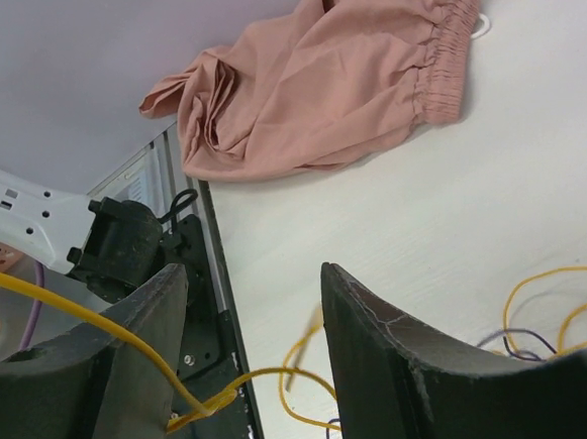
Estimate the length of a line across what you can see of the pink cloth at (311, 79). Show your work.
Real size ~ 37.5 cm
Edges: (178, 134), (477, 12)
Apparent size = sqrt((477 - 178)**2 + (134 - 12)**2) = 323 px
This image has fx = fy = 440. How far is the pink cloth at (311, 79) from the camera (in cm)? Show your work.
Depth = focal length * real size / apparent size = 440 * 37.5 / 323 = 51.1 cm
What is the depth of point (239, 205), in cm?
51.5
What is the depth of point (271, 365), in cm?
39.1
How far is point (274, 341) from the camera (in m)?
0.401
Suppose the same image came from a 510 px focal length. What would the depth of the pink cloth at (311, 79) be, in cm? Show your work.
Depth = focal length * real size / apparent size = 510 * 37.5 / 323 = 59.2 cm
